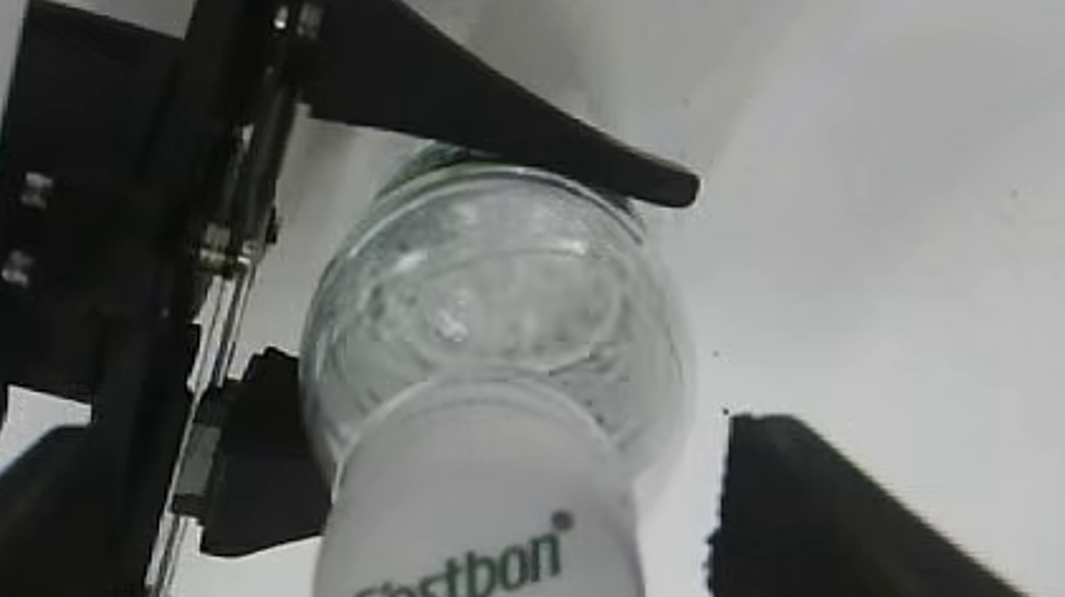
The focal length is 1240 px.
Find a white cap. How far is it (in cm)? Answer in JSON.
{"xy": [481, 593], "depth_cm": 12.2}
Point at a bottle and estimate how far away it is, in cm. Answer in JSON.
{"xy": [519, 413], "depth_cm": 12.6}
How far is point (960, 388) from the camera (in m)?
0.306
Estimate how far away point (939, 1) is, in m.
0.289
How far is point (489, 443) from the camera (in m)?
0.123
